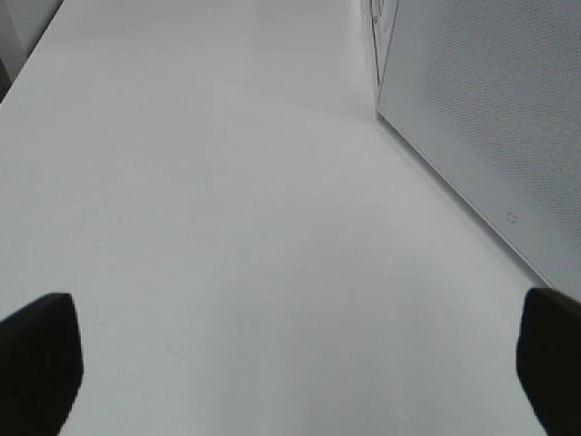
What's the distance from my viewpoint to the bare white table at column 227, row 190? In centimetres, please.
It's roughly 46 cm from the lens.
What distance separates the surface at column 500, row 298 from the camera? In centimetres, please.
I'd say 40 cm.
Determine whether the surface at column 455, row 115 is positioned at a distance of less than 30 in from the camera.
Yep
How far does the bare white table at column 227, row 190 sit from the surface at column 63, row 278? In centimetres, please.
Approximately 14 cm.
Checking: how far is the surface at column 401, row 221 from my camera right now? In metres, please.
Looks like 0.44 m.
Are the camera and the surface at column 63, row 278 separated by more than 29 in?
Nope
